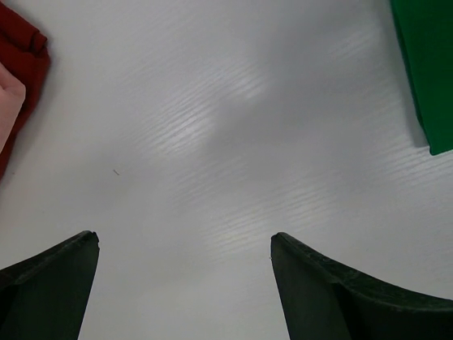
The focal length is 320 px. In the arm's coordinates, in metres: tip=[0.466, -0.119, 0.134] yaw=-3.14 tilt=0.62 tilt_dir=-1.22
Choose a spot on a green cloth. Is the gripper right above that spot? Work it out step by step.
Green cloth: at (423, 20)
Spot straight below the gripper: (222, 175)
Gap right in the picture ≈ 0.119 m
Gap up in the picture ≈ 0.104 m
Picture right, in the arm's axes = (cos(yaw), sin(yaw)) = (cos(-3.14), sin(-3.14)) = (-1.000, -0.002)
Picture up, in the arm's axes = (-sin(yaw), cos(yaw)) = (0.002, -1.000)
Move = gap right × picture right + gap up × picture up = 0.119 × (-1.000, -0.002) + 0.104 × (0.002, -1.000) = (-0.119, -0.104) m
Target = tip + move = (0.466, -0.119) + (-0.119, -0.104) = (0.347, -0.223) m
Length of the move = √((-0.119)² + (-0.104)²) = 0.158 m
Lined up (within 0.02 m)? 0.158 ≥ 0.02, so no
